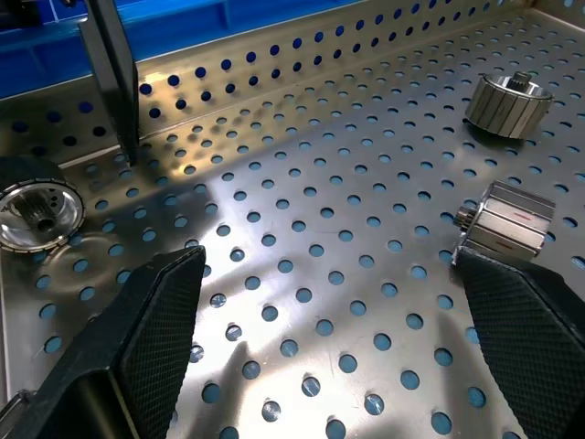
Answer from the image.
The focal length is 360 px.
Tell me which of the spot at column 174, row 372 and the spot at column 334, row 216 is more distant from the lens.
spot at column 334, row 216
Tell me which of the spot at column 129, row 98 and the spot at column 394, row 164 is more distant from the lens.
spot at column 394, row 164
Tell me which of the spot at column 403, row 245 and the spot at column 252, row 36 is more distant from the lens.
spot at column 252, row 36
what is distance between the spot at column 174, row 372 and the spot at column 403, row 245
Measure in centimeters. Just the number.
11.4
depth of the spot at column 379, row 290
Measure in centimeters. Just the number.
14.5
